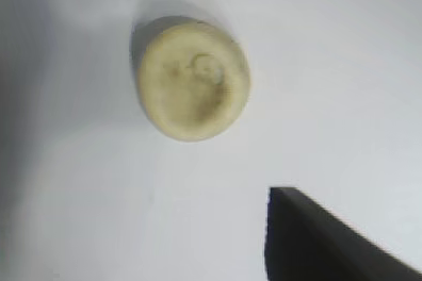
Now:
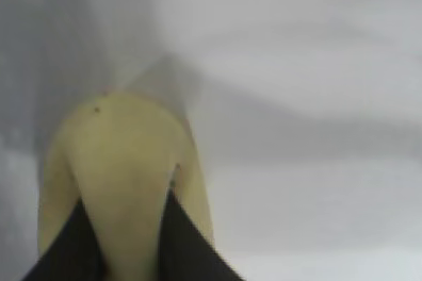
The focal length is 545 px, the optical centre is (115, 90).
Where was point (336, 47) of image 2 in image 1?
[293, 19]
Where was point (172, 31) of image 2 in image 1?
[220, 4]
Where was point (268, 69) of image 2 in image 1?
[262, 26]
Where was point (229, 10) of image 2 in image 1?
out of view
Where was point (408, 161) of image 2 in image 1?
[317, 74]
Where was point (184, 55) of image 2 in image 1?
[224, 16]
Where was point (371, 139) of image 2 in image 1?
[303, 63]
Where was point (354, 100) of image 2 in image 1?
[297, 44]
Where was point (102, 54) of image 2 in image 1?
[183, 11]
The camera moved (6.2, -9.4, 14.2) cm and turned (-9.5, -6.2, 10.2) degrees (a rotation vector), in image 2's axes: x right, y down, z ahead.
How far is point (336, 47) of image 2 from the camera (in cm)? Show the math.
Same point in image 1: (293, 19)
Lens distortion: small
With the camera's turn undone = (293, 19) rotated by (9.5, 6.2, -10.2) degrees = (345, -120)
Shift in y = -120 − 47 = -167 px
Pixels from centre = -120 − 90 = -210 px
Depth = (focal length × move down − pixels from centre × move ahead) / shift = (545 × (-9.4) − (-210) × 14.2) / (-167) = (-5123 − (-2982)) / (-167) = -2141 / (-167) = 12.8 cm
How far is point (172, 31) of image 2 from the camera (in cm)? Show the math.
Same point in image 1: (220, 4)
Lens distortion: small
With the camera's turn undone = (220, 4) rotated by (9.5, 6.2, -10.2) degrees = (262, -120)
Shift in y = -120 − 31 = -151 px
Pixels from centre = -120 − 90 = -210 px
Depth = (focal length × move down − pixels from centre × move ahead) / shift = (545 × (-9.4) − (-210) × 14.2) / (-151) = (-5123 − (-2982)) / (-151) = -2141 / (-151) = 14.2 cm
